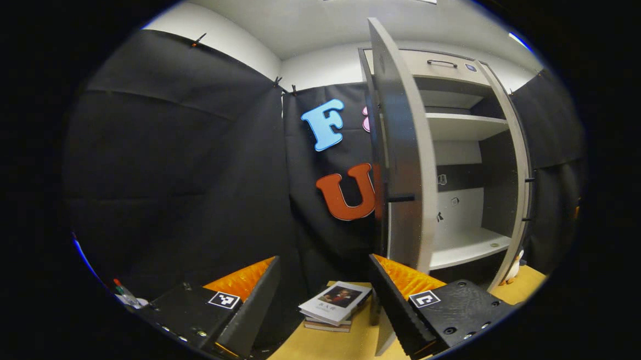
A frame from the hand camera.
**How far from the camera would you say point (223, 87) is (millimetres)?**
644 mm

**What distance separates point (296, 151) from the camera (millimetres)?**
1083 mm

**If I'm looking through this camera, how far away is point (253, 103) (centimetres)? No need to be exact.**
85 cm

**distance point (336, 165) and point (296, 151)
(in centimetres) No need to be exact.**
27 cm

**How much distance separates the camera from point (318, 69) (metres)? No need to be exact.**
1.61 m

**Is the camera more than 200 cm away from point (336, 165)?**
No

